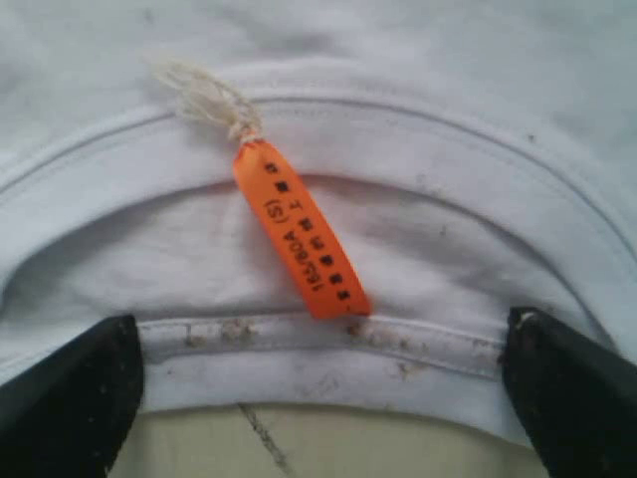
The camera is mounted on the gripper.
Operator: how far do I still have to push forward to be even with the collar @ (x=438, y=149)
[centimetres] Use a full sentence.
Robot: The fingertips would draw even with the collar @ (x=438, y=149) after a forward move of 1.0 centimetres.
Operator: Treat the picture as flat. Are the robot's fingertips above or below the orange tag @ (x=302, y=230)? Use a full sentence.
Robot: The robot's fingertips appear below the orange tag @ (x=302, y=230) in the picture.
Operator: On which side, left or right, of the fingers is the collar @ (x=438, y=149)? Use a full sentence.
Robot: From the hand's current position, the collar @ (x=438, y=149) is to the right.
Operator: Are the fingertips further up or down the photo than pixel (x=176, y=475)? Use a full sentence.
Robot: In the photo, the fingertips appear further up.
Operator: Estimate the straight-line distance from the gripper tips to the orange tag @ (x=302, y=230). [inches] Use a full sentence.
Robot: The orange tag @ (x=302, y=230) is located 1.4 inches from the end effector's fingertips.
